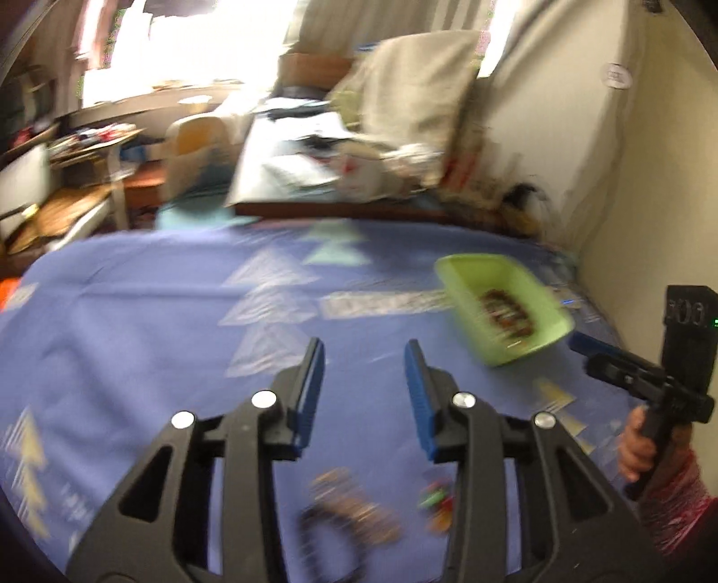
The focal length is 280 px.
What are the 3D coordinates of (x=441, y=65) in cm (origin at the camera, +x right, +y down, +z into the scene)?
(16.6, -46.6, 43.6)

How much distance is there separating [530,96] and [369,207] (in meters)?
0.623

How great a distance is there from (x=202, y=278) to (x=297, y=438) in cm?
29.6

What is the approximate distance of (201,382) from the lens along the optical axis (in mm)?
206

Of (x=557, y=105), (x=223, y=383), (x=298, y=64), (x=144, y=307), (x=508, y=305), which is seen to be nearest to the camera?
(x=223, y=383)

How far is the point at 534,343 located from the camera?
34.1cm

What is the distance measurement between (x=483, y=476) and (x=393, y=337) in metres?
0.257

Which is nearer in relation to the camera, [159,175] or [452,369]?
[452,369]

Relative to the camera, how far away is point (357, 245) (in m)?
0.431

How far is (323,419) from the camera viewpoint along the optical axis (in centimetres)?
21.4

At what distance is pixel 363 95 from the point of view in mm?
770

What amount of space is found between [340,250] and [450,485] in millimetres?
337

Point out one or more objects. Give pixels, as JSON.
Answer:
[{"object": "dark brown beaded bracelet", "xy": [307, 535]}]

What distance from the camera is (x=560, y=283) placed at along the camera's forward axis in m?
0.526

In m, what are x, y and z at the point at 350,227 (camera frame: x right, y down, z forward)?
(-0.021, -0.093, 0.445)

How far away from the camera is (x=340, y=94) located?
0.860 metres

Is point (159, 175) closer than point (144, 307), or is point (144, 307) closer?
point (144, 307)

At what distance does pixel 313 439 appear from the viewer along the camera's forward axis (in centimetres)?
19.9
